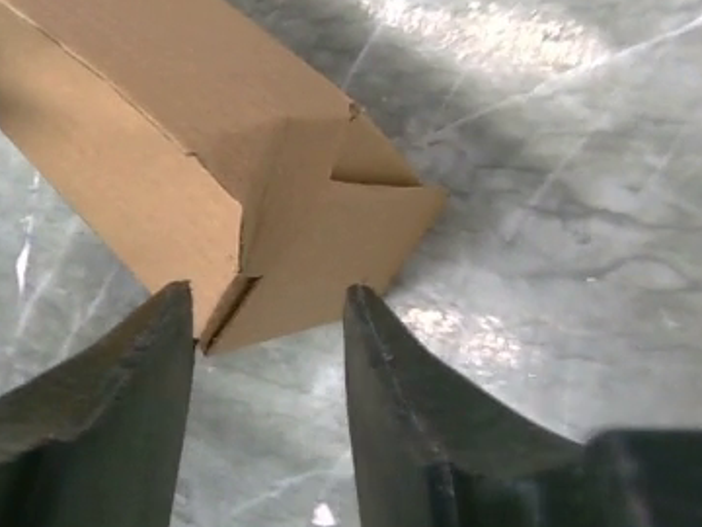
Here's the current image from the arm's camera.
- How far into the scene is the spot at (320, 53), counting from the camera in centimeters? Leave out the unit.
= 26.3
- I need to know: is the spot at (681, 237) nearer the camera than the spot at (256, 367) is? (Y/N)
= Y
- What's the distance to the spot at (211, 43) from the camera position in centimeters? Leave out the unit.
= 15.9
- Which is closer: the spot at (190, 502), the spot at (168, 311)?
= spot at (168, 311)
